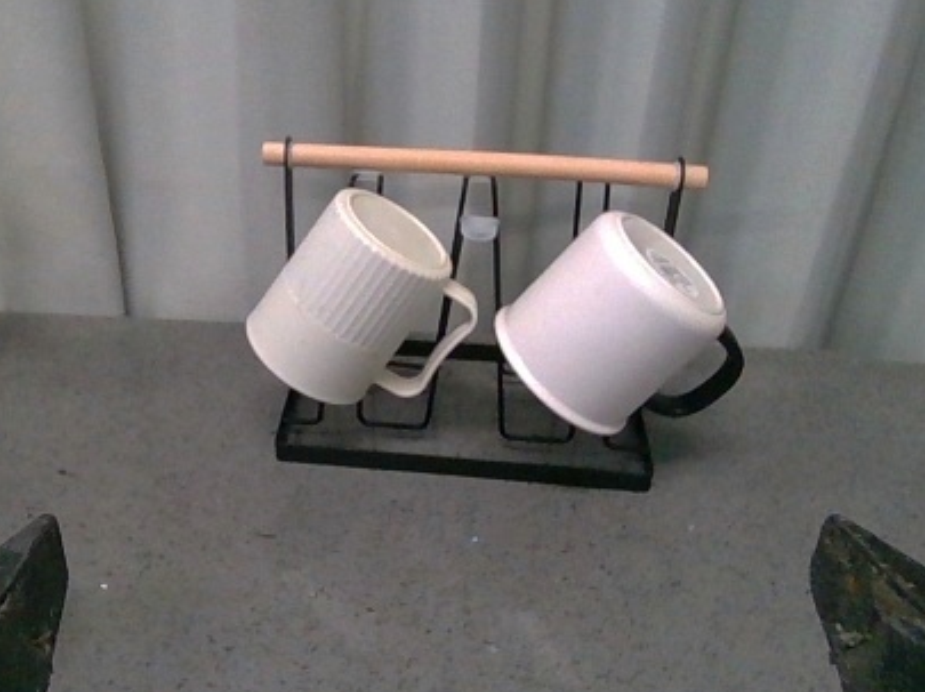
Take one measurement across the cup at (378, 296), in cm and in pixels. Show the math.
Real size ≈ 11.5 cm
Endpoints: (306, 396), (427, 230)
Apparent size = √((427 − 306)² + (396 − 230)²) = 205 px
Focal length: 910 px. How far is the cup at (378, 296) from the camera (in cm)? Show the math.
Distance = focal length × real size ÷ apparent size = 910 × 11.5 ÷ 205 = 51.0 cm
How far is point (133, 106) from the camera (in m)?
0.638
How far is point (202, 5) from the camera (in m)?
0.581
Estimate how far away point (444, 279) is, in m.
0.484
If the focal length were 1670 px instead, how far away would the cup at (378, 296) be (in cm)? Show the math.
Distance = focal length × real size ÷ apparent size = 1670 × 11.5 ÷ 205 = 93.7 cm
